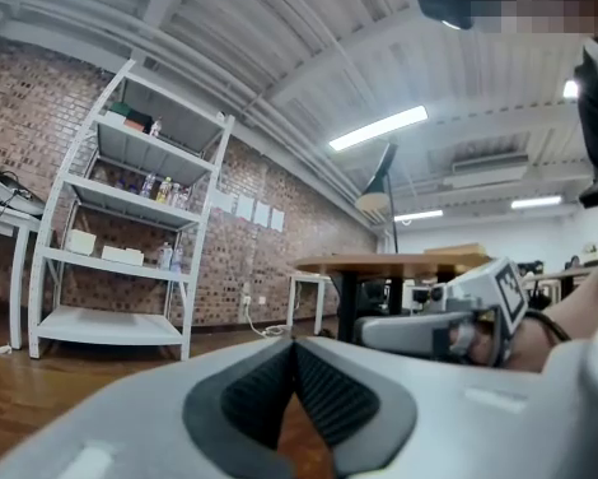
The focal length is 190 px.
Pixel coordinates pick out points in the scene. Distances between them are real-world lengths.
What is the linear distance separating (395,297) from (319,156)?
7.573 feet

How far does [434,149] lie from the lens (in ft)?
8.938

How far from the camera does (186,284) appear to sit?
1.569m

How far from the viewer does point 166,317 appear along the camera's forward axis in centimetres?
133.4

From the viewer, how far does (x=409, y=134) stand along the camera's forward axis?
259.0cm

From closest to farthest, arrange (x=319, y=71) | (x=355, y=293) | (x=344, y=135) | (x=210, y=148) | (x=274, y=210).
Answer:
(x=355, y=293) < (x=319, y=71) < (x=210, y=148) < (x=344, y=135) < (x=274, y=210)

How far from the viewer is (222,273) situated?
186.8 cm

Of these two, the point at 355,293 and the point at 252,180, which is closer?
the point at 355,293

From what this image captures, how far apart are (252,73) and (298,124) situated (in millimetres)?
966

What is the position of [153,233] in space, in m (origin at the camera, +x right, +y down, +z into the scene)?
(-1.245, -0.055, 1.382)

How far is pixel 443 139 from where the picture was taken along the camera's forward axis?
7.621 ft

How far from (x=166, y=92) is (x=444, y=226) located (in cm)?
581.6

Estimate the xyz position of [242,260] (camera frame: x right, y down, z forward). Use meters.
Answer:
(-0.633, 0.236, 2.078)

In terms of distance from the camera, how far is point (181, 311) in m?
1.469

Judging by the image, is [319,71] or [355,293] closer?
[355,293]

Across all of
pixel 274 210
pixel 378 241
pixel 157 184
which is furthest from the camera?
pixel 378 241

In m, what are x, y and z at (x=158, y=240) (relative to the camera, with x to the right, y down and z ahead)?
(-1.212, 0.001, 1.410)

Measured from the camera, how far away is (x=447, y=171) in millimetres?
3129

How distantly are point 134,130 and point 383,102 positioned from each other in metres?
2.654

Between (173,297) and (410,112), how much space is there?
2.830 m

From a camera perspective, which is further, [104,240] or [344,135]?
[344,135]

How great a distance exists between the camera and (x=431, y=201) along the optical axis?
13.810 feet

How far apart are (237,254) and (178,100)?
1542 millimetres
